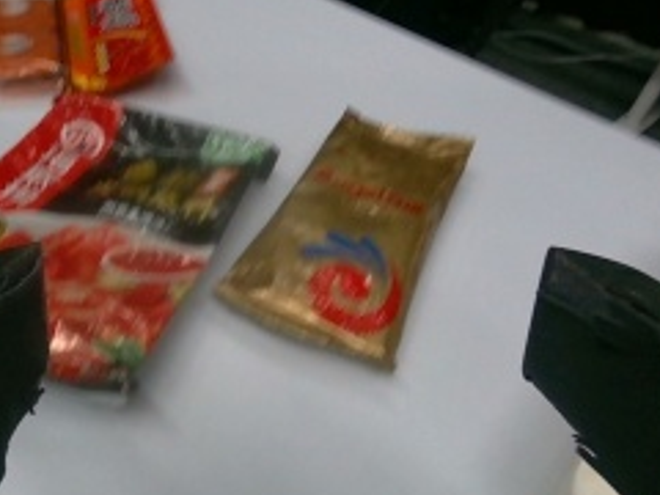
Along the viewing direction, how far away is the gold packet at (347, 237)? 327 millimeters.
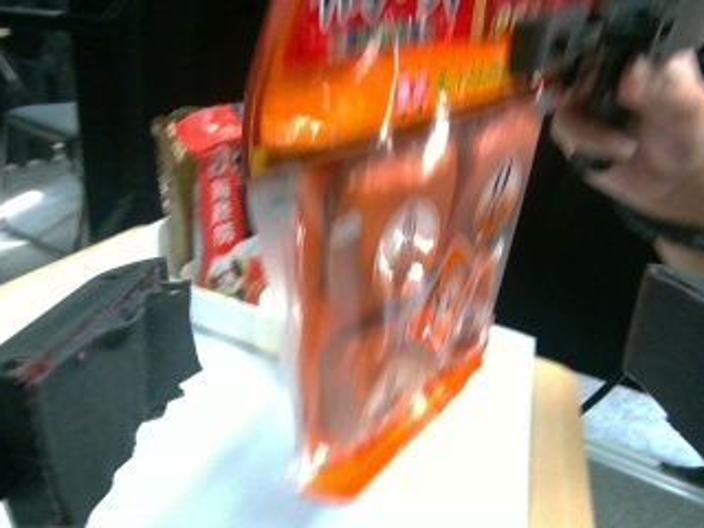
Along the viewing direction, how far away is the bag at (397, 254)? 193 millimeters.
